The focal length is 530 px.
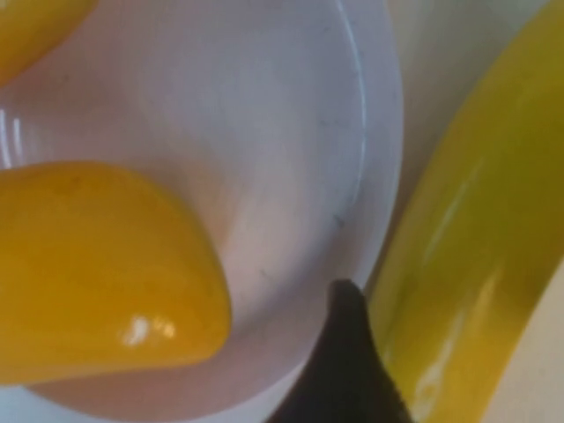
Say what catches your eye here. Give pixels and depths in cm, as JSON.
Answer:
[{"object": "banana", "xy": [467, 263], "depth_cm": 12.8}]

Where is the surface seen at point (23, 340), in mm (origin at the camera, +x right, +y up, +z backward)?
(-71, -32, -149)

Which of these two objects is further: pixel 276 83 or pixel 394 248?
pixel 276 83

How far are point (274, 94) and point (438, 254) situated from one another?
2.94 inches

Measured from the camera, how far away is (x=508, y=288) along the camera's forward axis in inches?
5.05

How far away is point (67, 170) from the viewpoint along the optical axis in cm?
15.5

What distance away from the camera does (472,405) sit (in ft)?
0.46

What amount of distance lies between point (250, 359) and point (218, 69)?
0.10m

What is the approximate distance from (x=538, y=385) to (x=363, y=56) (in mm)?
112

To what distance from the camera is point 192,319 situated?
5.79 inches

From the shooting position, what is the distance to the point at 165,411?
194mm

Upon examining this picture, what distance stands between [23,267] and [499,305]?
0.12 metres

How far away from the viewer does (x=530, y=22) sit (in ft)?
0.44

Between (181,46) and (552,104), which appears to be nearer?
(552,104)

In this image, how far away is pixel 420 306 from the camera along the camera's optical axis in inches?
5.29

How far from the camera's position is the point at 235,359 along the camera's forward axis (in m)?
0.19

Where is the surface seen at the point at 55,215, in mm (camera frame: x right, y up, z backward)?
(-62, 2, -148)

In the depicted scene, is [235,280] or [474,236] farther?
[235,280]
